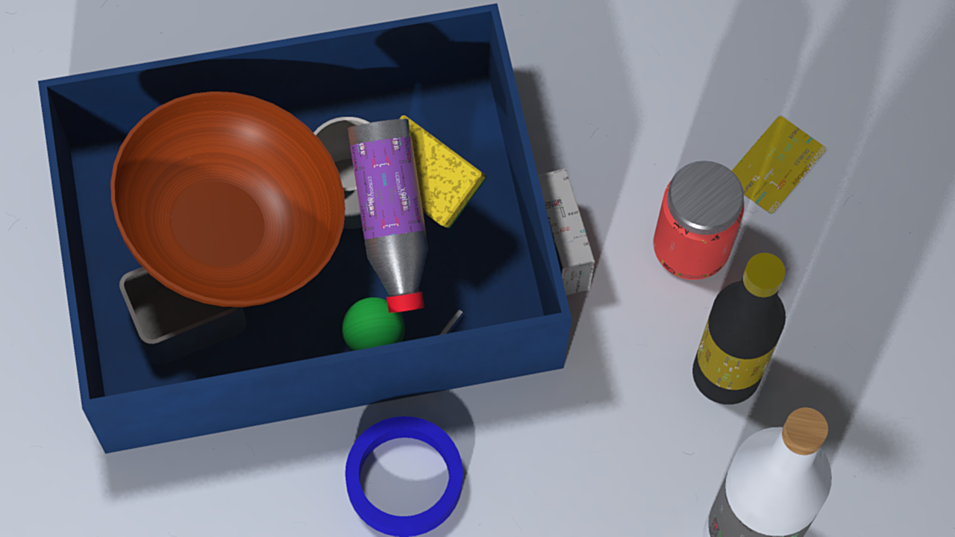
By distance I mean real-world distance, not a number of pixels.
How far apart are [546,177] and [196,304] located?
325mm

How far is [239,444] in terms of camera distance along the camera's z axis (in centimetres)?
173.4

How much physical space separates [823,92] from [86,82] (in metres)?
0.667

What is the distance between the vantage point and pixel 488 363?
5.622 ft

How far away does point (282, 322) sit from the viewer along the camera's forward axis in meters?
1.774

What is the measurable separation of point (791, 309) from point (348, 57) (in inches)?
17.67

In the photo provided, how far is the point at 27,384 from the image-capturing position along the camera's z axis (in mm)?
1752

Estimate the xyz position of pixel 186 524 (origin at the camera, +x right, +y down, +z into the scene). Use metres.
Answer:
(-0.244, 0.215, 1.706)

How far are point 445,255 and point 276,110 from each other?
203 millimetres

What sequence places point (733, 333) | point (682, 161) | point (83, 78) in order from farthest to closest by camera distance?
1. point (682, 161)
2. point (83, 78)
3. point (733, 333)

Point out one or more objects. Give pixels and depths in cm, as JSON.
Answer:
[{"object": "box", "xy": [567, 231], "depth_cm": 174.2}, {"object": "bottle", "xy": [774, 482], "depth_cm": 149.5}]

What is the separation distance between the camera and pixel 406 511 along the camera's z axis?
1714 millimetres

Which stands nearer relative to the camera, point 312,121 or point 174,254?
point 174,254

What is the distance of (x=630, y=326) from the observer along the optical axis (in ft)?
5.843

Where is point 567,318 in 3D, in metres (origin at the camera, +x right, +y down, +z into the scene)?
(0.073, 0.040, 1.654)

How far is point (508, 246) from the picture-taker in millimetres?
1805

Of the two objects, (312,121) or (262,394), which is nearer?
(262,394)

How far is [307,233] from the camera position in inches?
67.93
